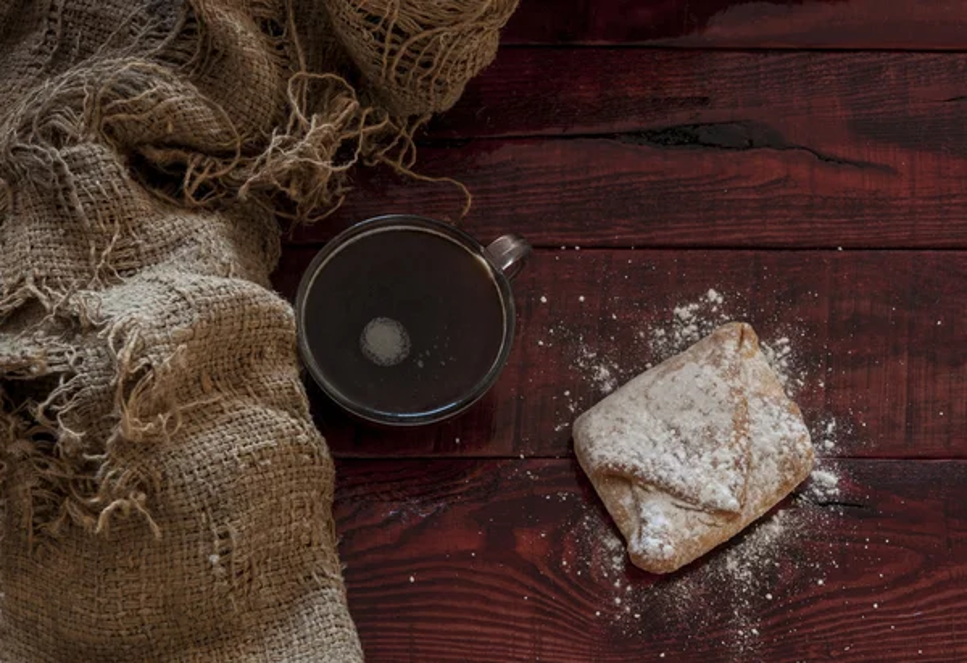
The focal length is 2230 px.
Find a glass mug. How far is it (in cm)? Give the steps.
Position in the image: (408, 318)
Edge pixels: (303, 357), (529, 254)
Apparent size = √((529 - 303)² + (357 - 254)²) = 248 px
True size ≈ 10.4 cm
Distance from the camera = focal length × true size / apparent size = 2230 × 10.4 / 248 = 93.5 cm
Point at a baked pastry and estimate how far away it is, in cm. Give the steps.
Position in the image: (693, 449)
Edge pixels: (619, 526), (771, 368)
Apparent size = √((771 - 619)² + (526 - 368)²) = 219 px
True size ≈ 9.2 cm
Distance from the camera = focal length × true size / apparent size = 2230 × 9.2 / 219 = 93.7 cm
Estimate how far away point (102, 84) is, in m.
0.892
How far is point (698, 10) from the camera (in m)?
0.999
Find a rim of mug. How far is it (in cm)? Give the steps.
Position in the image: (405, 225)
Edge pixels: (329, 241), (481, 397)
Apparent size = √((481 - 329)² + (397 - 241)²) = 218 px
True size ≈ 9.1 cm
Distance from the camera = focal length × true size / apparent size = 2230 × 9.1 / 218 = 93.1 cm
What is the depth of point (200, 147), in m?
0.914
